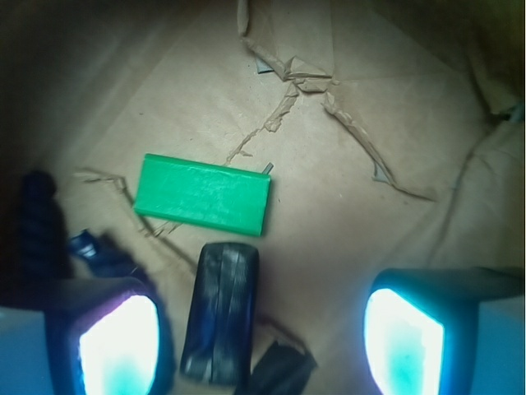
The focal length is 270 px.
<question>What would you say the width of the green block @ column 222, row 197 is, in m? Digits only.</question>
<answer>0.028</answer>
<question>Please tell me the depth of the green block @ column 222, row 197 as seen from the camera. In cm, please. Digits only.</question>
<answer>12.2</answer>
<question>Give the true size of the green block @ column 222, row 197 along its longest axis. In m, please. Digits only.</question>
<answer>0.060</answer>
